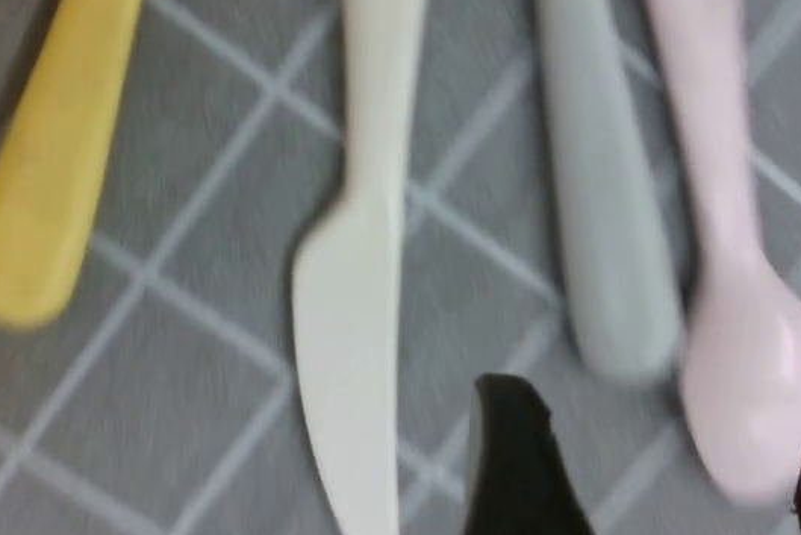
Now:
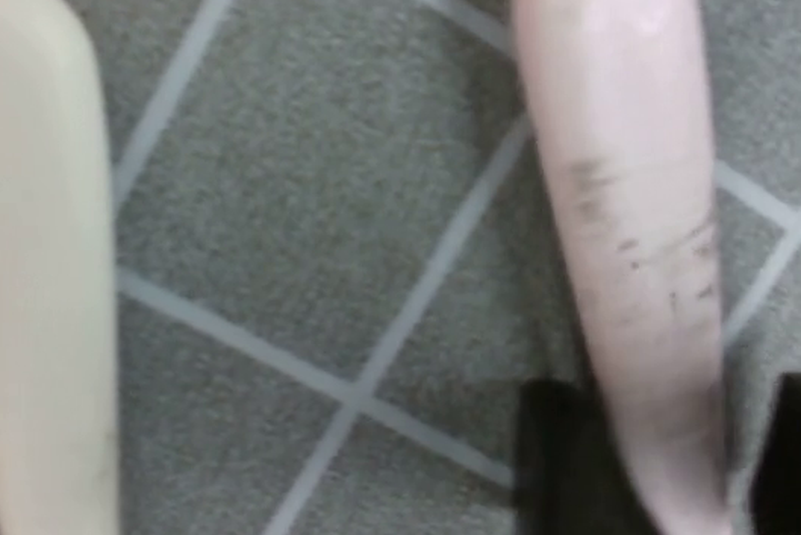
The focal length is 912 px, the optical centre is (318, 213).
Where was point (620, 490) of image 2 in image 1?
on the gripper
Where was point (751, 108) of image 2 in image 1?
out of view
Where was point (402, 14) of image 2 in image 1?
out of view
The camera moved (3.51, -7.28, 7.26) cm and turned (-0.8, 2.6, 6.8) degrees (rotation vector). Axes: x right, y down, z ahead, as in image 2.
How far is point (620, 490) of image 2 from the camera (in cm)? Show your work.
Same point in image 1: it moves with the camera, so can't triangulate
Estimated depth ~ 8.3 cm
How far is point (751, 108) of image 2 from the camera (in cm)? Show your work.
Same point in image 1: out of view, so can't triangulate
Estimated depth ~ 11.2 cm
